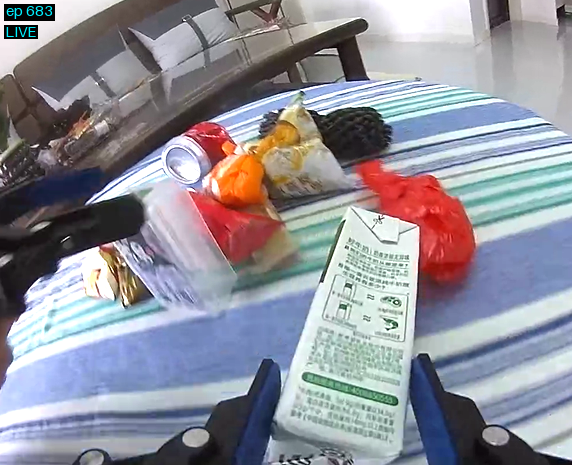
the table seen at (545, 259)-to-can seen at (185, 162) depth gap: 20.2 cm
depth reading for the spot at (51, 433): 20.1 cm
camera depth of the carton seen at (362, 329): 12.3 cm
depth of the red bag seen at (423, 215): 19.1 cm
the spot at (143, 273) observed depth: 22.8 cm
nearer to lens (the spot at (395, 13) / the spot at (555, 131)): the spot at (555, 131)
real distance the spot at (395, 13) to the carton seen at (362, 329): 278.5 cm
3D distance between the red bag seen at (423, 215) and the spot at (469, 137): 16.3 cm
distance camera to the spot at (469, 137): 29.6 cm
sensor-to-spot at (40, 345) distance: 28.9 cm
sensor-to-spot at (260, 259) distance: 23.6 cm
